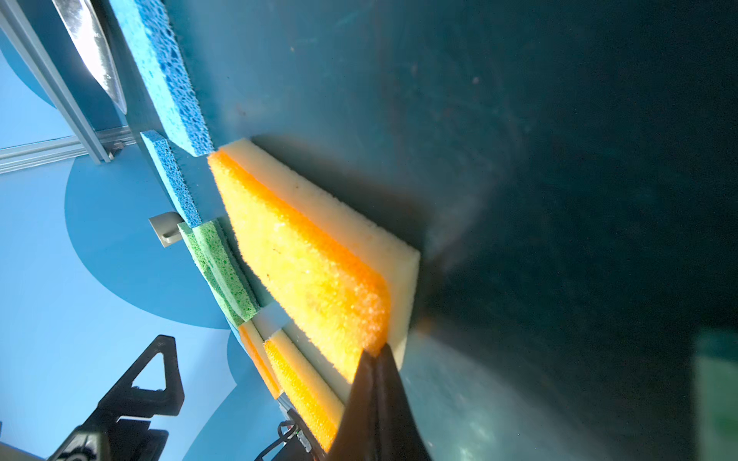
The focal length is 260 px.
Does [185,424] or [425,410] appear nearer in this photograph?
[425,410]

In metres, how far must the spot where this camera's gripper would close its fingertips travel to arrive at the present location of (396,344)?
0.011

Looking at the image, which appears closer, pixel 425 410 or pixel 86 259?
pixel 425 410

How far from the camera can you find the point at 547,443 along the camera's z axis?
0.074 metres

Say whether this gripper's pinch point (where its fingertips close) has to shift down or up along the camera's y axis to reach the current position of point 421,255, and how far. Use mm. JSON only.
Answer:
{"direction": "up", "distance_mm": 37}

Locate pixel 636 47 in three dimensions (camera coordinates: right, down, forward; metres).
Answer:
(0.036, -0.021, 0.035)

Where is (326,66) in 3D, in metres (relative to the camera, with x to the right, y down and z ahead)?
(-0.014, -0.041, 0.079)

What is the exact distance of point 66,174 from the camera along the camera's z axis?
2.030 feet

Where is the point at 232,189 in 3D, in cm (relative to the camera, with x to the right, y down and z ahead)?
(-6.8, -1.0, 12.7)

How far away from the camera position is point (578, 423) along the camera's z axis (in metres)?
0.065

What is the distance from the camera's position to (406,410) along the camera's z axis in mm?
64

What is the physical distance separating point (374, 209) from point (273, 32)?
0.224 ft

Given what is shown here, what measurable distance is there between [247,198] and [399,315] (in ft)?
0.267

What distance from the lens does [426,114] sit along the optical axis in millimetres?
61

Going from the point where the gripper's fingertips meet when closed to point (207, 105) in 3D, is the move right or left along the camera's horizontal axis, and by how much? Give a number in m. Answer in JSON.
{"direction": "left", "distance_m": 0.102}

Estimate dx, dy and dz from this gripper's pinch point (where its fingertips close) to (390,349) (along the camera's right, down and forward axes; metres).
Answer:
(0.007, -0.007, -0.009)

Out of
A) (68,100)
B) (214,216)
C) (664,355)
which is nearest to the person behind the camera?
(664,355)

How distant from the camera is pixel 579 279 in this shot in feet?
0.169

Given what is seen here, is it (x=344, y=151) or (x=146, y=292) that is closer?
(x=344, y=151)

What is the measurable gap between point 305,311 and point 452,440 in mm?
82

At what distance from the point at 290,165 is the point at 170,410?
286 mm

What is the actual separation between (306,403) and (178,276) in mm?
632

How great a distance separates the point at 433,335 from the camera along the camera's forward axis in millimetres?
92

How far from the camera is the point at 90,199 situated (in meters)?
0.628

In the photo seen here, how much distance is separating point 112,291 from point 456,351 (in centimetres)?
83.2

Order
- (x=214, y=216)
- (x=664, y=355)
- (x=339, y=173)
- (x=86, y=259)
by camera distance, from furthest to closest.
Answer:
(x=86, y=259) > (x=214, y=216) > (x=339, y=173) > (x=664, y=355)

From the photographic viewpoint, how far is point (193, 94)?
0.171m
